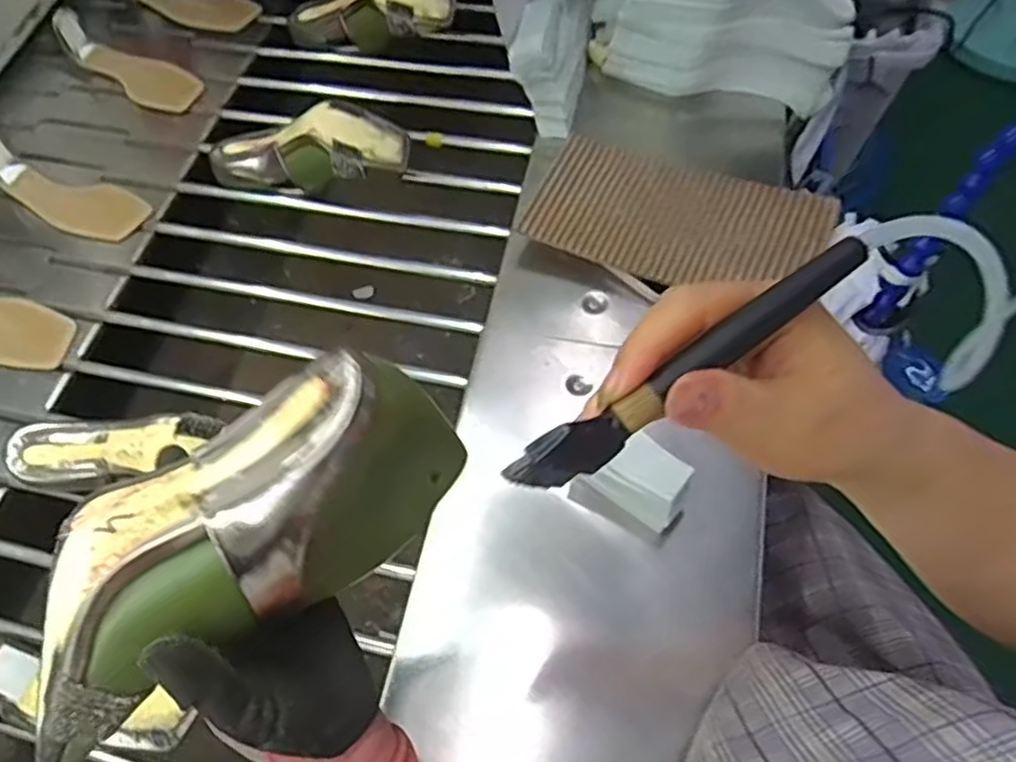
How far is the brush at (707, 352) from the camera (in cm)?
25.2
